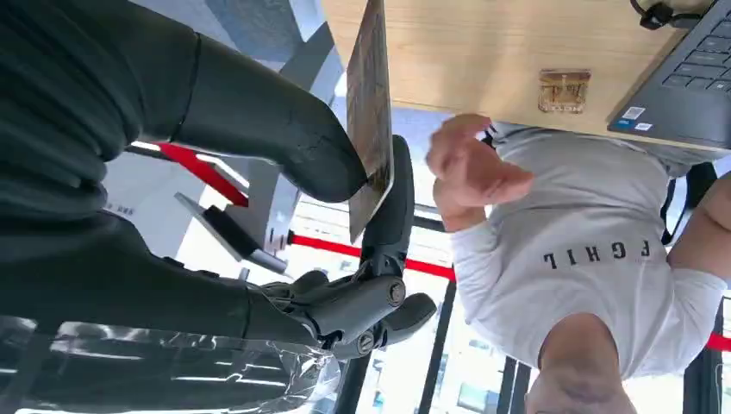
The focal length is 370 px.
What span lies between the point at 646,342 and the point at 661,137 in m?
0.364

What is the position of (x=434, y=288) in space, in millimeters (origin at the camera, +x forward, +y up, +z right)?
(3526, -744, 650)

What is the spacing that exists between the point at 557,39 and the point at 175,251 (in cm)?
296.3

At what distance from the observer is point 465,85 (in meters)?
0.525

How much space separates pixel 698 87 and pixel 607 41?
112 mm

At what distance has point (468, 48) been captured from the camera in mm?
453

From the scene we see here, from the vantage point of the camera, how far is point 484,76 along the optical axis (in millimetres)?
495

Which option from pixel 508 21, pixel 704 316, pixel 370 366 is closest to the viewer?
pixel 508 21

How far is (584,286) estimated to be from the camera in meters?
0.651

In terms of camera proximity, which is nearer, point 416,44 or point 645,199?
point 416,44

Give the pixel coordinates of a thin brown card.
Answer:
(371,103)

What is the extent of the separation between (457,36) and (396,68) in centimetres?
11.5

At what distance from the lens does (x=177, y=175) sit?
3.045 m

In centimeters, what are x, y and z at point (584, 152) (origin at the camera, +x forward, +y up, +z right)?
(73.0, 11.4, 43.0)

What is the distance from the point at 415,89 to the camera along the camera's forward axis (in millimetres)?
566

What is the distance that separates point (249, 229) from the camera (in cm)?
116.9

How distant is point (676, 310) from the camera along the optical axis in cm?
63.8

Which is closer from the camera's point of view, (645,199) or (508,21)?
(508,21)
